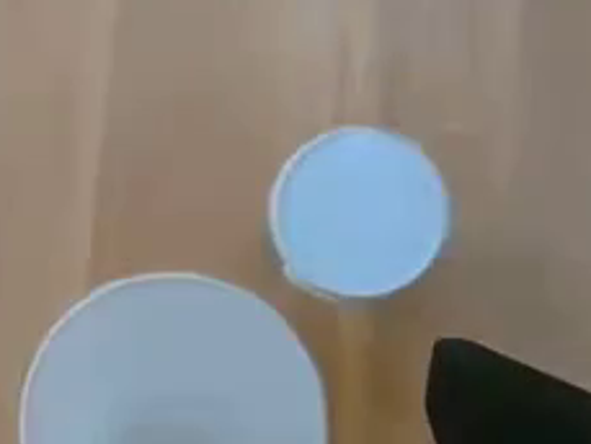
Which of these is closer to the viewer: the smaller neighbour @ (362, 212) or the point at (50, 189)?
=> smaller neighbour @ (362, 212)
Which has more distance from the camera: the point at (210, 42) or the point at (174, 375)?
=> point at (210, 42)
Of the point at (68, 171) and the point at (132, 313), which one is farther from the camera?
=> point at (68, 171)
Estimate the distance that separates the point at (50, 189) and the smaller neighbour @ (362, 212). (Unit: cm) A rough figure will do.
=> 9
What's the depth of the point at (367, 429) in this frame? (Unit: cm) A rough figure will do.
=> 19
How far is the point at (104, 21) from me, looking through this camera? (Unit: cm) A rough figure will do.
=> 19
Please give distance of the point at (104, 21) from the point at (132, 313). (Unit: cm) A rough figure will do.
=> 10
